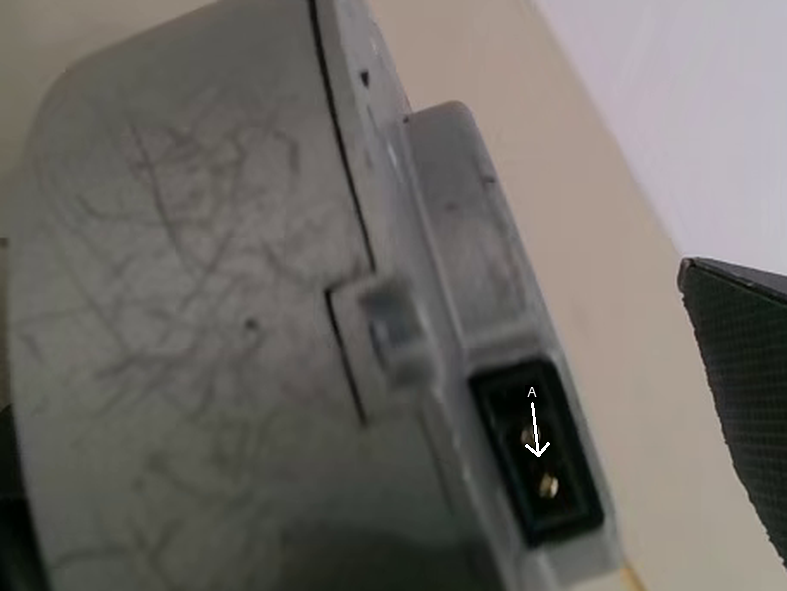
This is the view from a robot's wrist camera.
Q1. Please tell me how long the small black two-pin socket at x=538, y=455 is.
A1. 1.6 cm

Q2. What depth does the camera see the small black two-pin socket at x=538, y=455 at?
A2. 6.2 cm

